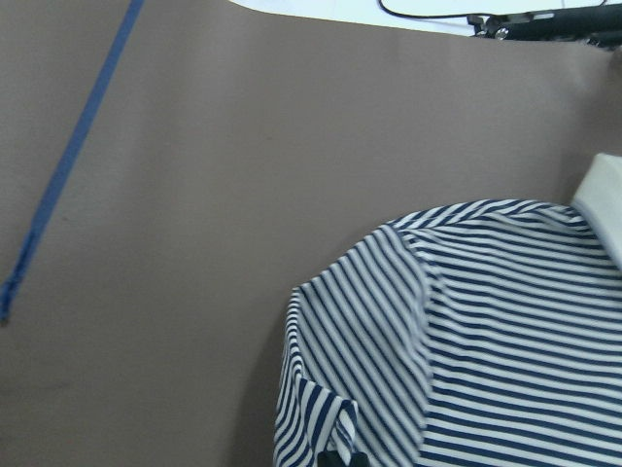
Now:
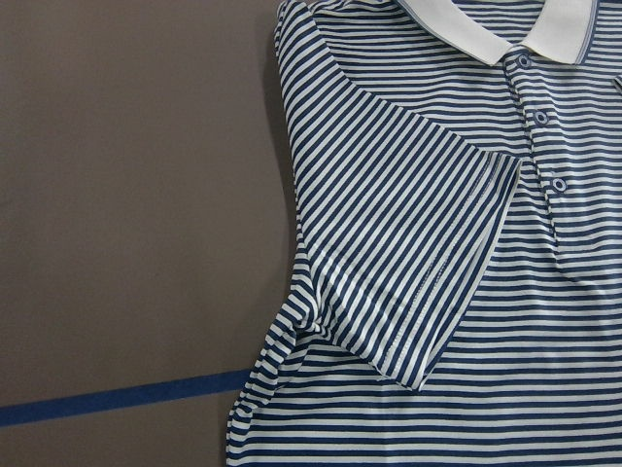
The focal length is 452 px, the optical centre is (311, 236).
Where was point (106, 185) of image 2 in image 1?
[189, 389]
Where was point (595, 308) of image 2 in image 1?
out of view
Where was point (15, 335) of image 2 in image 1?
out of view
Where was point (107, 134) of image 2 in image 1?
[207, 320]
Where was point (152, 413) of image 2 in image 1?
out of view
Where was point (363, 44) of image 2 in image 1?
[535, 266]
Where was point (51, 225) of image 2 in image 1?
[112, 428]
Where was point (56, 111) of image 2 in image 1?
[160, 276]
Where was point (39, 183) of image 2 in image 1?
[115, 366]
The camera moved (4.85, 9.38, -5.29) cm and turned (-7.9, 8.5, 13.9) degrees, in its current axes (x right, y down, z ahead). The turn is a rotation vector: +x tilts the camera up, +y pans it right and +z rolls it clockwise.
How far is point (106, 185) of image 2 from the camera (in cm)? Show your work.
Same point in image 1: (189, 389)
Lens distortion: small
Corrected for the turn = (189, 389) rotated by (7.9, -8.5, -13.9) degrees = (155, 361)
Shift in y = 361 - 185 = 176 px
Pixels from centre = 361 - 236 = 125 px
Depth = (focal length · move down - pixels from centre · move ahead) / shift = (452 · 9.38 - 125 · (-5.29)) / 176 = (4239.76 - (-661.25)) / 176 = 4901.01 / 176 = 27.8 cm
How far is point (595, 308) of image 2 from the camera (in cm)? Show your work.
Same point in image 1: out of view, so can't triangulate
Depth by eye ≈ 27.9 cm
